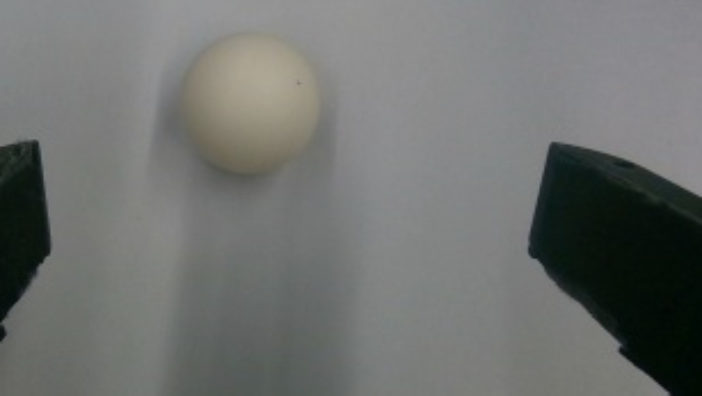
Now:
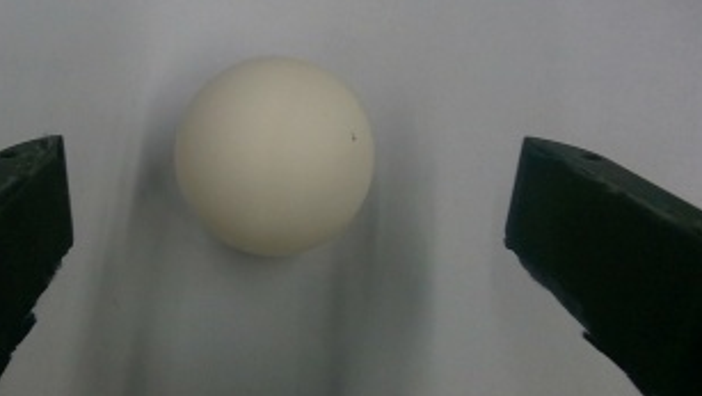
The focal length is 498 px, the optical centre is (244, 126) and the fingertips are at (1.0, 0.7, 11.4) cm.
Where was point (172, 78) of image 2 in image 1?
[176, 55]
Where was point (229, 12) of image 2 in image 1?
[219, 4]
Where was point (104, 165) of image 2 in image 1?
[123, 124]
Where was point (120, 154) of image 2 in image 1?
[137, 114]
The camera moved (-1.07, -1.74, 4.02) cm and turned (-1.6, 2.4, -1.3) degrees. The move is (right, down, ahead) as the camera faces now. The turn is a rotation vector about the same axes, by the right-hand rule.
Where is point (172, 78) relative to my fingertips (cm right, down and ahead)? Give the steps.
Same point in image 1: (176, 55)
Lens distortion: small
Without the rotation = (176, 55) rotated by (1.6, -2.4, 1.3) degrees = (156, 38)
Disparity in y = 38 − 78 = -40 px
Pixels from centre = 38 − 126 = -88 px
Depth = (focal length × move down − pixels from centre × move ahead) ÷ disparity = (498 × (-1.74) − (-88) × 4.02) ÷ (-40) = (-866.52 − (-353.76)) ÷ (-40) = -512.76 ÷ (-40) = 12.8 cm
Right of the camera = (x − centre x) × depth ÷ focal length = (172 − 244) × 12.8 ÷ 498 = -1.9 cm
Down from the camera = (y − centre y) × depth ÷ focal length = (78 − 126) × 12.8 ÷ 498 = -1.2 cm
Offset = (right, down, depth) − fingertips = (-1.9, -1.2, 12.8) − (1.0, 0.7, 11.4) = (-2.9, -1.9, 1.4) cm
Is that point where the fingertips would close? no
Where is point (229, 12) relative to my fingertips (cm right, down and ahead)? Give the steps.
Same point in image 1: (219, 4)
Lens distortion: small
Without the rotation = (219, 4) rotated by (1.6, -2.4, 1.3) degrees = (201, -12)
Disparity in x = 201 − 229 = -28 px
Pixels from centre = 201 − 244 = -43 px
Depth = (focal length × move right − pixels from centre × move ahead) ÷ disparity = (498 × (-1.07) − (-43) × 4.02) ÷ (-28) = (-532.86 − (-172.86)) ÷ (-28) = -360 ÷ (-28) = 12.9 cm
Right of the camera = (x − centre x) × depth ÷ focal length = (229 − 244) × 12.9 ÷ 498 = -0.4 cm
Down from the camera = (y − centre y) × depth ÷ focal length = (12 − 126) × 12.9 ÷ 498 = -3.0 cm
Offset = (right, down, depth) − fingertips = (-0.4, -3.0, 12.9) − (1.0, 0.7, 11.4) = (-1.4, -3.7, 1.5) cm
Is that point where the fingertips would close? no
